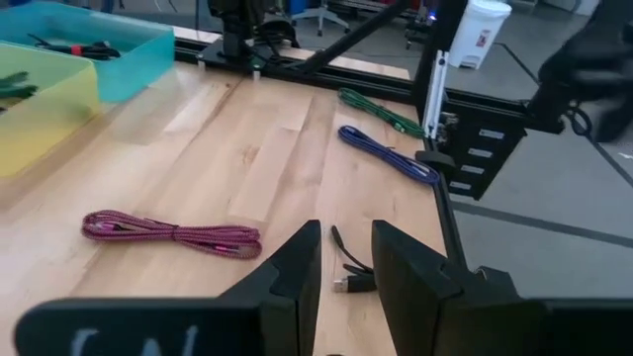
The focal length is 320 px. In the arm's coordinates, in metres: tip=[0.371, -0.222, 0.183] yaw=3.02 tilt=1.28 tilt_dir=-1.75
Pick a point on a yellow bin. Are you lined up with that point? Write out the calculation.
Yellow bin: pixel (41, 119)
Where the gripper would land, going straight down: below the image
Gap right in the image ≈ -0.306 m
Gap up in the image ≈ 0.251 m
Image right, in the arm's axes = (cos(yaw), sin(yaw)) = (cos(3.02), sin(3.02)) = (-0.993, 0.121)
Image up, in the arm's axes = (-sin(yaw), cos(yaw)) = (-0.121, -0.993)
Move = gap right · image right + gap up · image up = -0.306 · (-0.993, 0.121) + 0.251 · (-0.121, -0.993) = (0.273, -0.286) m
Target = tip + move = (0.371, -0.222) + (0.273, -0.286) = (0.644, -0.508) m
Distance to move = √(0.273² + (-0.286)²) = 0.395 m
Lined up (within 0.02 m)? 0.395 ≥ 0.02, so no
